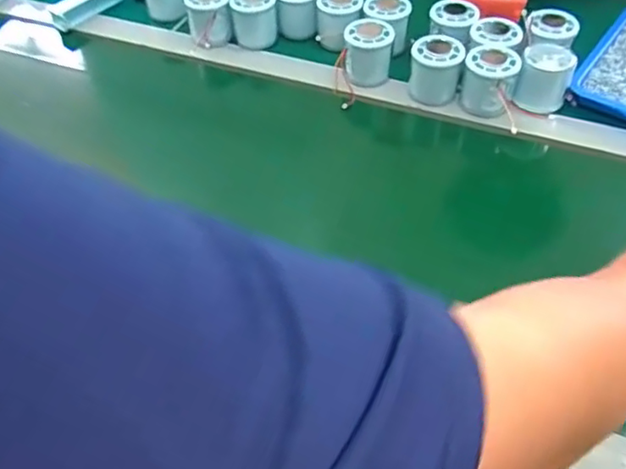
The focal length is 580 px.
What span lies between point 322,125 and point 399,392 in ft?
3.307

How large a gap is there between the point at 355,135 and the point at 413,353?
100.7 centimetres

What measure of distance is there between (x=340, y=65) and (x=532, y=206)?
636mm

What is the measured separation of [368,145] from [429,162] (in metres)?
0.140

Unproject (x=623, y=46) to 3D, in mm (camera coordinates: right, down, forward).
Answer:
(371, -224, 698)

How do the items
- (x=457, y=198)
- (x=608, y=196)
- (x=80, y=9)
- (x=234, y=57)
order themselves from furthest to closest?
(x=457, y=198), (x=608, y=196), (x=80, y=9), (x=234, y=57)

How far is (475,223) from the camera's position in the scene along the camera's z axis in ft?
3.971

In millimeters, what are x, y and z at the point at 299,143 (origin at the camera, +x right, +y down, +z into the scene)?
(-26, -174, 1113)

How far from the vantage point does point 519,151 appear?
706 mm

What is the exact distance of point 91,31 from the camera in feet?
2.725

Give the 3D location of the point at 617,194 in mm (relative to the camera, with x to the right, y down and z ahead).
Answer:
(558, -74, 1074)

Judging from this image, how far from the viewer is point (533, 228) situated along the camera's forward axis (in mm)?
1176

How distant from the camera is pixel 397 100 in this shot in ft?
2.193

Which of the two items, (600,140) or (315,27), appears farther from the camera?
(315,27)

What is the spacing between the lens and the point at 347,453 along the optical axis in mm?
115

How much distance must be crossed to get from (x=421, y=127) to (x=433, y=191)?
0.510 meters

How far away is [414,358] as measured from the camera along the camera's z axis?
0.136 metres

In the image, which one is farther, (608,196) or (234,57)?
(608,196)

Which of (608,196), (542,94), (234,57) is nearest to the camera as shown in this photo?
(542,94)

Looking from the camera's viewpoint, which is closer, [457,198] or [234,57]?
[234,57]

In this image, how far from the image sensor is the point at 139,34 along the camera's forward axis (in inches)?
34.05

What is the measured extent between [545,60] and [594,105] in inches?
3.29

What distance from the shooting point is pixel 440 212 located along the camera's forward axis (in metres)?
1.225
